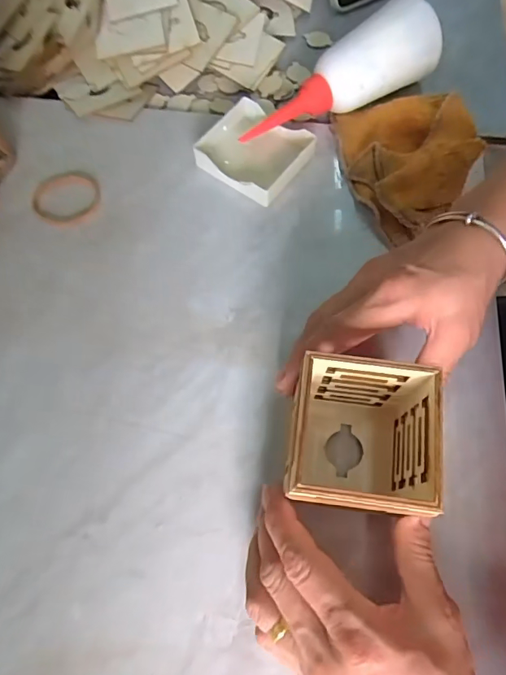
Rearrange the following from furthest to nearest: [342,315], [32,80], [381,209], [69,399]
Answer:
[32,80] → [381,209] → [69,399] → [342,315]

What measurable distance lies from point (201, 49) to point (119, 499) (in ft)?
1.241

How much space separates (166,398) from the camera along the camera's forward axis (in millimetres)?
305

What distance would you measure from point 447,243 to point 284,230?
0.139 metres

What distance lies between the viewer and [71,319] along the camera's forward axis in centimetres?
32.8

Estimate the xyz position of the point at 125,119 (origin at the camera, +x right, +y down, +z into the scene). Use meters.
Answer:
(-0.111, -0.190, 0.402)

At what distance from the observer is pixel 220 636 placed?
0.834 feet

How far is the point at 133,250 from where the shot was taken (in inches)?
13.90

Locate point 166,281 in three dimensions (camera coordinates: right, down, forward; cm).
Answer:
(-6.4, -4.1, 34.2)

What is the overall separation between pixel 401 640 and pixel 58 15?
0.520 m

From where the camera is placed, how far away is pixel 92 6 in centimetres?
39.7

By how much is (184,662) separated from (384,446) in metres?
0.164

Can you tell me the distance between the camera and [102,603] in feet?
0.855

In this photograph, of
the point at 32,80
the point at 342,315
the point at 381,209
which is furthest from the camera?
the point at 32,80

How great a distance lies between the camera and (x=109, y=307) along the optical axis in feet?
1.096

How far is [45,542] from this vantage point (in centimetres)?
27.3

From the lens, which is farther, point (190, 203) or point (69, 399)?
point (190, 203)

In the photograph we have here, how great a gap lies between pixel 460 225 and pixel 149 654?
0.293m

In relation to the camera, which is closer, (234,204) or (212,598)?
(212,598)

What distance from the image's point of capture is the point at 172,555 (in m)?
0.270

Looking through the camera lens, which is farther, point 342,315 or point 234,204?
point 234,204

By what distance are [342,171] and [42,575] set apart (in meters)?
0.354

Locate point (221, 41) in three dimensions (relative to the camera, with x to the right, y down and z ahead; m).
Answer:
(-0.028, -0.269, 0.419)
